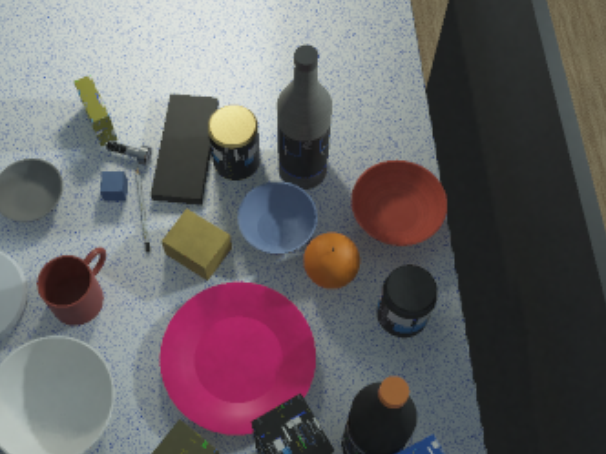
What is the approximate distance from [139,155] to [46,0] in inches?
14.98

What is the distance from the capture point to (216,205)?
4.346 feet

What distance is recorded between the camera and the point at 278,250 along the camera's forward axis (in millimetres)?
1279

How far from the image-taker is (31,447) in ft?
3.778

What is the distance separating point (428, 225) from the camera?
4.264ft

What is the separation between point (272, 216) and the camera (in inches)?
51.74

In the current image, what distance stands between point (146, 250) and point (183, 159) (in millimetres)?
156

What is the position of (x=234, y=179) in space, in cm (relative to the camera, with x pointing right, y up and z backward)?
(-10.6, 7.3, -133.5)

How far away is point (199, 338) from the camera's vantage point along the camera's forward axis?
4.046 ft

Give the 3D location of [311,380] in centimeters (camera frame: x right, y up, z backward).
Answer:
(1.0, -20.9, -119.4)

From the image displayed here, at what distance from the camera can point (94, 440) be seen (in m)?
1.117

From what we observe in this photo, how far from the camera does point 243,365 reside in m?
1.219

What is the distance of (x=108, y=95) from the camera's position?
140.4 centimetres

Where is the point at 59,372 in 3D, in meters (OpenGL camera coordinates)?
(-0.342, -0.205, -1.205)
